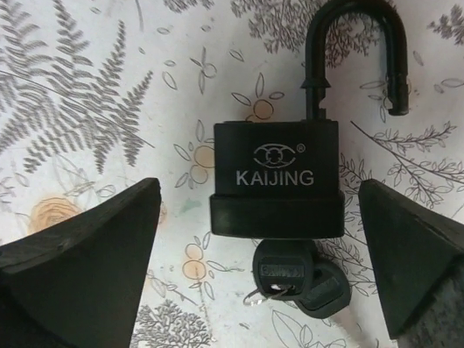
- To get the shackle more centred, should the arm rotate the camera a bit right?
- Yes
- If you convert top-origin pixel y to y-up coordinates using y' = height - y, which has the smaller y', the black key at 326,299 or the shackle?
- The black key
